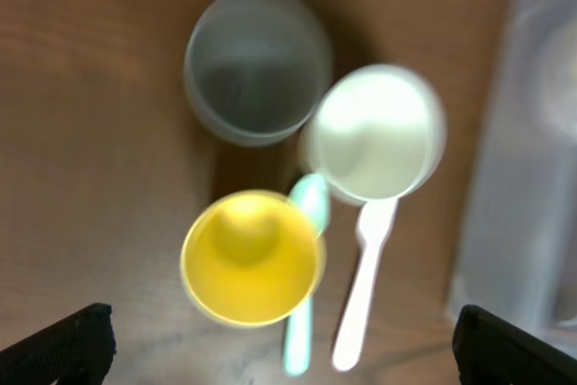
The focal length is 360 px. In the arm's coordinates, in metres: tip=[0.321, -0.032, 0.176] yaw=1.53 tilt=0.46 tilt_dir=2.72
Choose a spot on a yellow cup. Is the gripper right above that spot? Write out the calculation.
Yellow cup: pixel (252, 250)
Spot straight below the gripper: (235, 234)
Offset right in the image ≈ 0.014 m
Offset up in the image ≈ -0.012 m
Image right, in the arm's axes = (cos(yaw), sin(yaw)) = (cos(1.53), sin(1.53)) = (0.041, 0.999)
Image up, in the arm's axes = (-sin(yaw), cos(yaw)) = (-0.999, 0.041)
Move = offset right × image right + offset up × image up = 0.014 × (0.041, 0.999) + (-0.012) × (-0.999, 0.041) = (0.013, 0.013) m
Goal = tip + move = (0.321, -0.032) + (0.013, 0.013) = (0.334, -0.019) m
Distance to move = √(0.013² + 0.013²) = 0.018 m
Lined up (within 0.02 m)? 0.018 < 0.02, so yes
